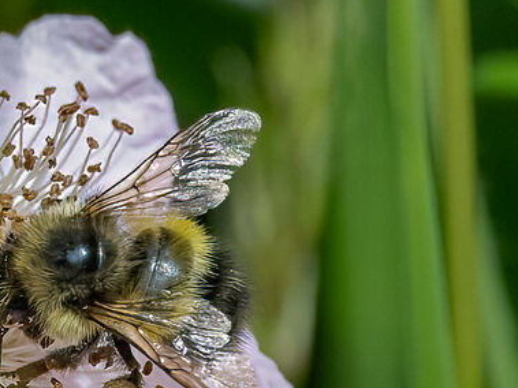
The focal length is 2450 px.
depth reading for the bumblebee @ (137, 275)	0.123 m
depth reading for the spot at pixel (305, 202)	0.137 m
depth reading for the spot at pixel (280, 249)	0.138 m
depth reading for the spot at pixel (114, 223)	0.124 m
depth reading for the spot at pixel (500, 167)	0.160 m
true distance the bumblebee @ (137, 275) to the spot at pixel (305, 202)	0.018 m
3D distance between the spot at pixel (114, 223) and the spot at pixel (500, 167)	0.045 m
